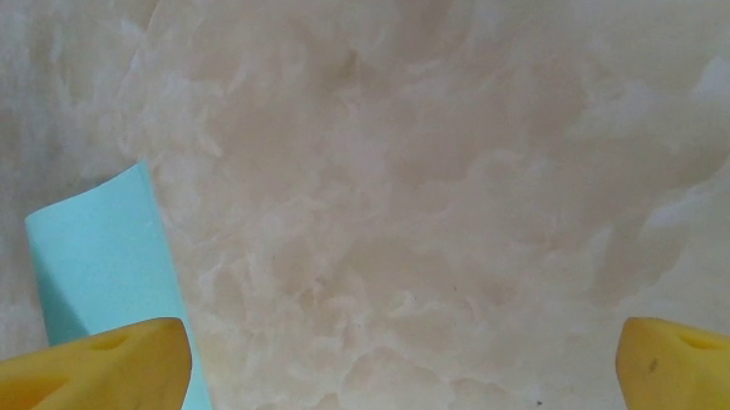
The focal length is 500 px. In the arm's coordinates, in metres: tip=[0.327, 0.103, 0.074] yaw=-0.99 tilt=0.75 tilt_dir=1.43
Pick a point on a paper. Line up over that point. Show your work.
Paper: pixel (107, 277)
Where the gripper would land: (528, 279)
Gap right in the picture: about -0.249 m
Gap up in the picture: about -0.031 m
Picture right, in the arm's axes = (cos(yaw), sin(yaw)) = (cos(-0.99), sin(-0.99)) = (0.549, -0.836)
Picture up, in the arm's axes = (-sin(yaw), cos(yaw)) = (0.836, 0.549)
Move = gap right * picture right + gap up * picture up = -0.249 * (0.549, -0.836) + (-0.031) * (0.836, 0.549) = (-0.163, 0.191) m
Goal = tip + move = (0.327, 0.103) + (-0.163, 0.191) = (0.164, 0.294) m
Length of the move = sqrt((-0.163)^2 + 0.191^2) = 0.251 m
Already lined up (within 0.02 m)? 0.251 >= 0.02, so no
